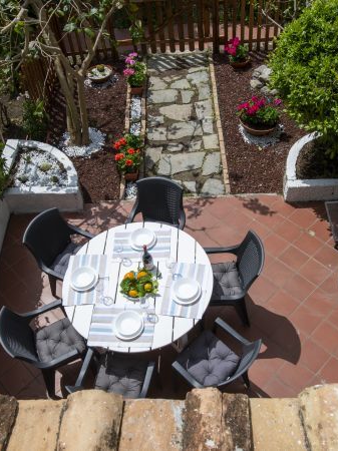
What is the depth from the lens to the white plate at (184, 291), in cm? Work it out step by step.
Edges: (171, 291), (201, 291)
Real span across the view: about 31.3 cm
Span in the image = 201 - 171 = 30 px
Focal length: about 430 px
Depth = focal length * real span / span in the image = 430 * 31.3 / 30 = 448.6 cm
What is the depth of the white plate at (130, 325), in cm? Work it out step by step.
Edges: (113, 325), (144, 325)
Real span across the view: about 30.6 cm
Span in the image = 144 - 113 = 31 px
Depth = focal length * real span / span in the image = 430 * 30.6 / 31 = 424.5 cm
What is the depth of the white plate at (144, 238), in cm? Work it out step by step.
Edges: (129, 240), (156, 240)
Real span across the view: about 30.4 cm
Span in the image = 156 - 129 = 27 px
Depth = focal length * real span / span in the image = 430 * 30.4 / 27 = 484.1 cm
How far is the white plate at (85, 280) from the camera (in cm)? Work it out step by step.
Edges: (70, 279), (98, 279)
Real span across the view: about 30.5 cm
Span in the image = 98 - 70 = 28 px
Depth = focal length * real span / span in the image = 430 * 30.5 / 28 = 468.4 cm
